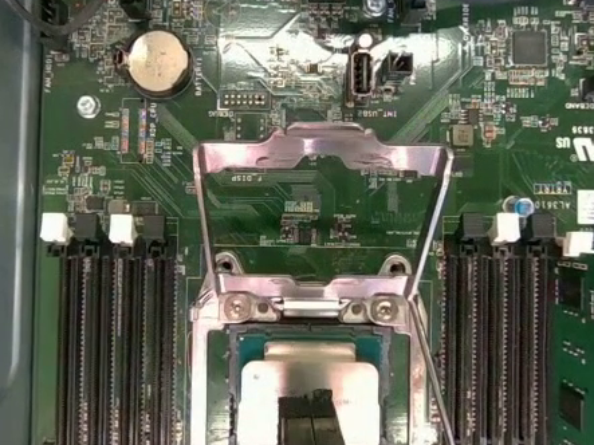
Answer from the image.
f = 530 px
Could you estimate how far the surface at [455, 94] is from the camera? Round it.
About 7 in from the camera.
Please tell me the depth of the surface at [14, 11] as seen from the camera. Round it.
Somewhere near 6 in.
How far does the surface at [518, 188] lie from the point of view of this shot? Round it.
It's 7 in away.
